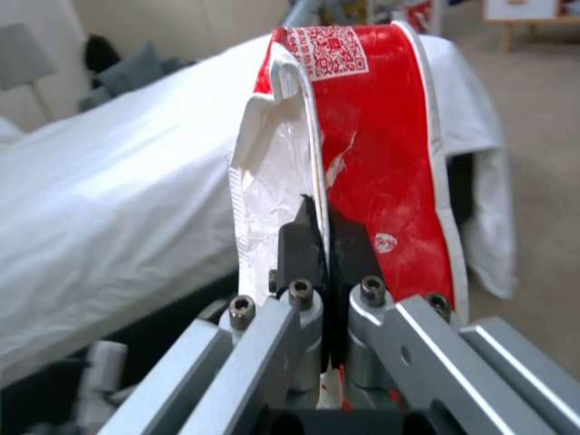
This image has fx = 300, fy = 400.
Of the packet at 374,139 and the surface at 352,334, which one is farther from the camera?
the packet at 374,139
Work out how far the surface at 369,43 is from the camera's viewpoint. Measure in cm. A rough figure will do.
16 cm
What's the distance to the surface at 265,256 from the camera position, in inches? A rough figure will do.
6 in
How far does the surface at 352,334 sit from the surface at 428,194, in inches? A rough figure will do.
4 in
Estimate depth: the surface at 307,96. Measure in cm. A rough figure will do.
13 cm
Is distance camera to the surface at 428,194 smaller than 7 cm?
no
